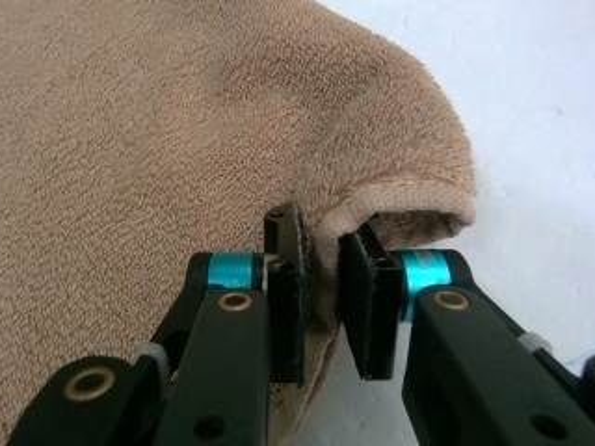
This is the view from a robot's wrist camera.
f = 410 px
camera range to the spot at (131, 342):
0.090 metres.
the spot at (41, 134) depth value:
0.123 metres.
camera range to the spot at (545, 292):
0.105 metres.
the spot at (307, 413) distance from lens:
0.084 metres.
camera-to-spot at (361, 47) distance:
0.101 metres.
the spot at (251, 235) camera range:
0.097 metres.
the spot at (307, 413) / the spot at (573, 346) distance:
0.066 metres.
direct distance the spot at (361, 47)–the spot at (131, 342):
0.090 metres.
